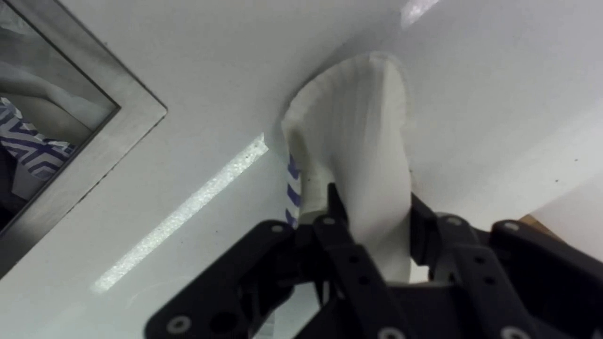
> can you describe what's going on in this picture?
a black gripper is at the bottom of the view, with a white paper dish with crimped edges right at its jaws. something with a blue and white pattern peeks out beside the dish. at the left there's a metal-framed opening with more blue and white patterned material visible in it.
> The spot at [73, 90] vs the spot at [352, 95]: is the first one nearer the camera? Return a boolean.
false
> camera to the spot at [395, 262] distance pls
Maybe 14.7 cm.
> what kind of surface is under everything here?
it's a smooth, pale white or grey surface with a bit of a shine.
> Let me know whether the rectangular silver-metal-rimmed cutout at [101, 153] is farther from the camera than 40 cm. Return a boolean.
false
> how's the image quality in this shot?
it's a bit soft and blurry, especially on the gripper up close.
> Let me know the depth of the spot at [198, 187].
Roughly 19.6 cm.
